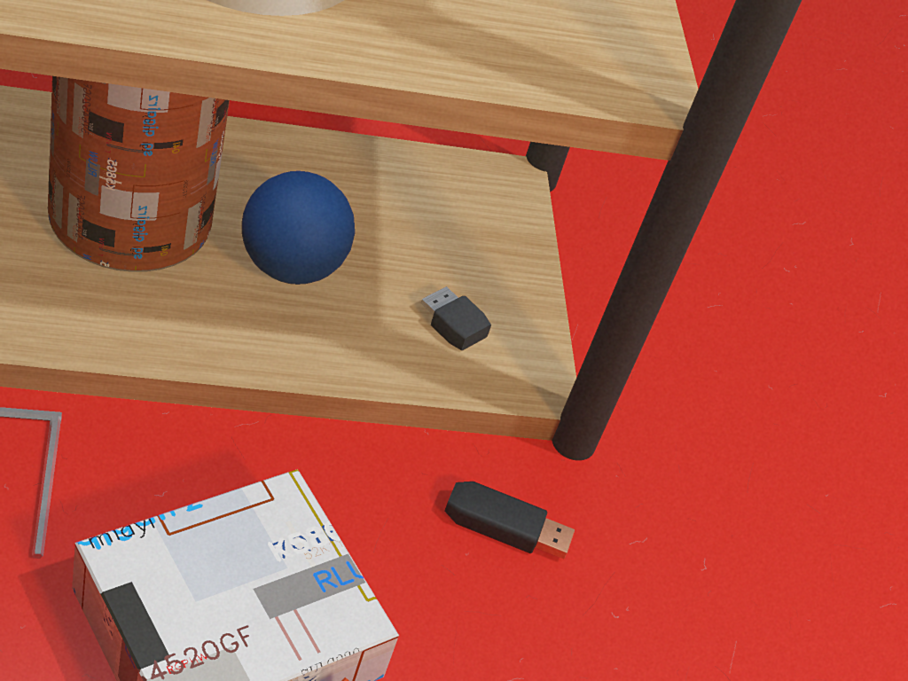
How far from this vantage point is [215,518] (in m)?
0.52

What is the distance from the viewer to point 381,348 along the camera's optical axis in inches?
24.04

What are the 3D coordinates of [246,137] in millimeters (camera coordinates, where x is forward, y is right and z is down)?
(679, -92, -90)

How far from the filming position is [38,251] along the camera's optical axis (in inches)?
23.84

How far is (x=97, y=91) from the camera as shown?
1.776 feet

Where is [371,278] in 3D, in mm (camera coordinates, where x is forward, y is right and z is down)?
(636, -34, -26)

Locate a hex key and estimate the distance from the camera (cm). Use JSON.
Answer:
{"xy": [47, 468], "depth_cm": 54.9}

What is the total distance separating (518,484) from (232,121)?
0.713 ft

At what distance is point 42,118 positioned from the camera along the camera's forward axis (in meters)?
0.66

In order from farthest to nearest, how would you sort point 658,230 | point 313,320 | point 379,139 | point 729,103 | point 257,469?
point 379,139
point 313,320
point 257,469
point 658,230
point 729,103

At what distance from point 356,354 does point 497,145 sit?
0.571 feet

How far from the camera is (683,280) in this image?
0.70 metres

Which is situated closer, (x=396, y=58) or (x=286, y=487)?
(x=396, y=58)

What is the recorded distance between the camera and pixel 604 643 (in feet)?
1.82

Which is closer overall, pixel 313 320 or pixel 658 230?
pixel 658 230

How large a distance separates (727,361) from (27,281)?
29.8 centimetres

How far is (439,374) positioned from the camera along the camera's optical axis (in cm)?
60.8

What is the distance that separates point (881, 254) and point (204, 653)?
0.41m

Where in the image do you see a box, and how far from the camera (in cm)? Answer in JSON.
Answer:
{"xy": [233, 593], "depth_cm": 50.1}
